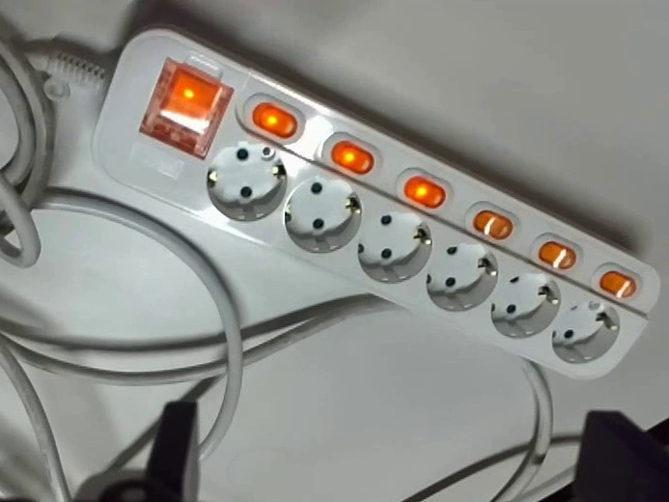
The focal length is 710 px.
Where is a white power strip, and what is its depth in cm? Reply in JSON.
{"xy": [219, 141], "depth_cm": 33.0}
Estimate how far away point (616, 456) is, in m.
0.144
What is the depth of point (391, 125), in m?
0.371
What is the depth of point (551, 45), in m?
0.360
